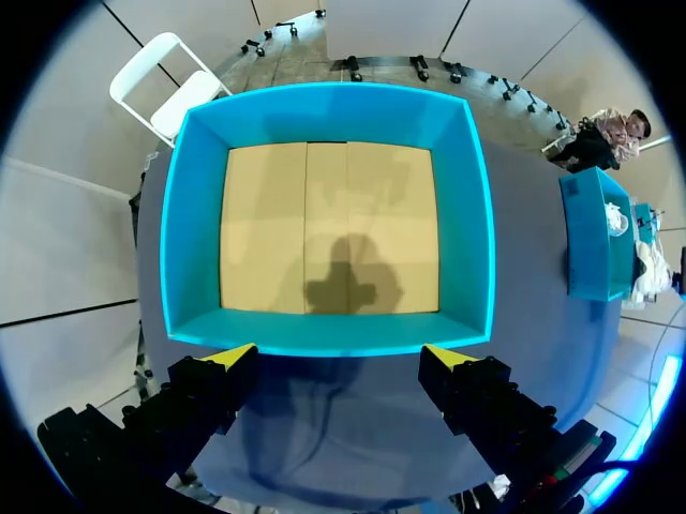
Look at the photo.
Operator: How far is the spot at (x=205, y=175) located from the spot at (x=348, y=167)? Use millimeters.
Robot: 223 mm.
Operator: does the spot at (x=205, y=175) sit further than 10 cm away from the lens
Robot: Yes.
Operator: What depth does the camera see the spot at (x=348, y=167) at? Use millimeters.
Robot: 337 mm.
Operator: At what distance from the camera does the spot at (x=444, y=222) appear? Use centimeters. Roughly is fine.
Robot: 32 cm.
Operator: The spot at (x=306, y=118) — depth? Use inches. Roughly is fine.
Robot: 11 in.
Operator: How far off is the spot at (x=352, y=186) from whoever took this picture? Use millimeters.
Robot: 338 mm.
